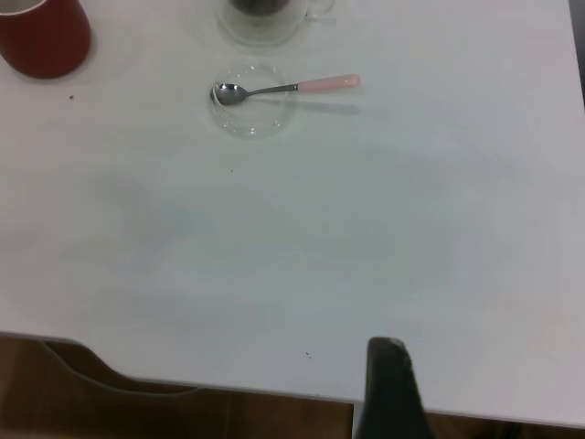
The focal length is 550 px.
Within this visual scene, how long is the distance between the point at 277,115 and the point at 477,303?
0.849 feet

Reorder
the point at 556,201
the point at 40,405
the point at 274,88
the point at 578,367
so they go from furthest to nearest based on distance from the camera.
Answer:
the point at 40,405 → the point at 274,88 → the point at 556,201 → the point at 578,367

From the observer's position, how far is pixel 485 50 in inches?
23.16

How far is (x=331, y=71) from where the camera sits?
57.9 cm

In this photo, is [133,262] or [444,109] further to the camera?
[444,109]

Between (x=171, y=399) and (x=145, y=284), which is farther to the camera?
(x=171, y=399)

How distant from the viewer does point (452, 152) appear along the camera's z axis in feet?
1.77

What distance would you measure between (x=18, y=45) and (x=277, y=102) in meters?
0.25

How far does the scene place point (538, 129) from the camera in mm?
549

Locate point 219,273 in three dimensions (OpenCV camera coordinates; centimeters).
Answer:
(-6.0, 4.4, 49.1)

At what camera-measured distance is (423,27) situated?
60.1cm

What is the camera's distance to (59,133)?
549 millimetres

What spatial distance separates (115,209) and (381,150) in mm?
258

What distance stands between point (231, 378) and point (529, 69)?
0.43 m

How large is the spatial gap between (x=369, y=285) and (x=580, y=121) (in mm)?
275

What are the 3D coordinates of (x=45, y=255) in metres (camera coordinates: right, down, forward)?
(-0.215, 0.028, 0.498)

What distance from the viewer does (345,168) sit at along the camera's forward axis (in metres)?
0.53

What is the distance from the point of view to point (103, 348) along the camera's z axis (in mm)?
466

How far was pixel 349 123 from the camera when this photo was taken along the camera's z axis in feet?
1.82

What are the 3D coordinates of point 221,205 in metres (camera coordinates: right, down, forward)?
(-0.061, -0.018, 0.518)

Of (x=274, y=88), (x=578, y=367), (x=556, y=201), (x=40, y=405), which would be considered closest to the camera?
(x=578, y=367)

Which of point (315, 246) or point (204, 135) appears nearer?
point (315, 246)

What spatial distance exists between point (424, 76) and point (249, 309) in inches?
11.87
